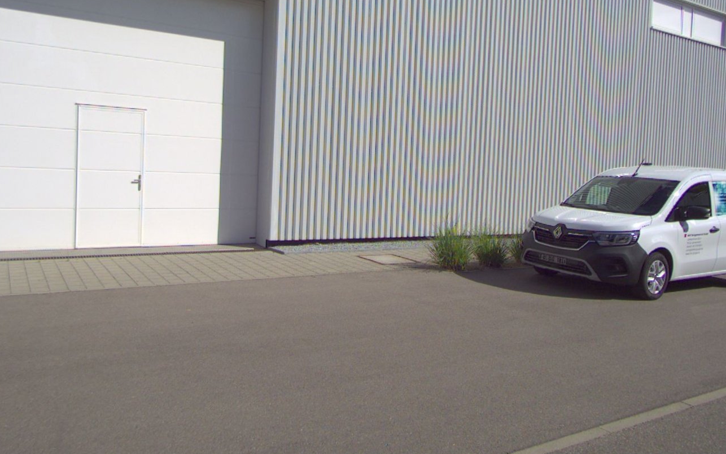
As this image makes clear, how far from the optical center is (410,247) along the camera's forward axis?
10.8 metres

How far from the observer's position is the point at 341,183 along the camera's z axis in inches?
421

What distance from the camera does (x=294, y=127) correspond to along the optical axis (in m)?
9.98

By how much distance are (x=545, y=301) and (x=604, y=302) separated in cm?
74

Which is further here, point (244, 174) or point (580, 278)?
point (244, 174)

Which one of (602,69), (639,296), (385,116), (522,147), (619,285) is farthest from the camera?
(602,69)

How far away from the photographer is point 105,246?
8.85 metres

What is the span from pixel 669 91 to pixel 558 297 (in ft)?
40.5

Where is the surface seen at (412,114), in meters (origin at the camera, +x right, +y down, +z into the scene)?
(1.01, -2.23, 11.55)

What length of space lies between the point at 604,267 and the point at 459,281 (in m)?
1.86

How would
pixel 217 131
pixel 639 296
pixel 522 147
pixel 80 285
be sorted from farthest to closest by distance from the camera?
pixel 522 147 → pixel 217 131 → pixel 639 296 → pixel 80 285

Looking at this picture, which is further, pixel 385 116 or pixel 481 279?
pixel 385 116

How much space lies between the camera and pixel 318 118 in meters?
10.2

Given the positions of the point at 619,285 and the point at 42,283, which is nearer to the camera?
the point at 42,283

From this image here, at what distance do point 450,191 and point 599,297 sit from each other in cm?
501

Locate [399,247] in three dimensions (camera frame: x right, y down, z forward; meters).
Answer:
(0.66, 0.36, 10.71)

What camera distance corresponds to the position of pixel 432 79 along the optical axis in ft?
38.4

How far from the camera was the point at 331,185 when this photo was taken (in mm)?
10538

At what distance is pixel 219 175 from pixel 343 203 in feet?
8.04

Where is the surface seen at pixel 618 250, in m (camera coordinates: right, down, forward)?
(3.29, 0.28, 7.63)

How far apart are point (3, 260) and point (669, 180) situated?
9.63m

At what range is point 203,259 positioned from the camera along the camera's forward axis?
323 inches

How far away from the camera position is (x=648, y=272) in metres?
8.09
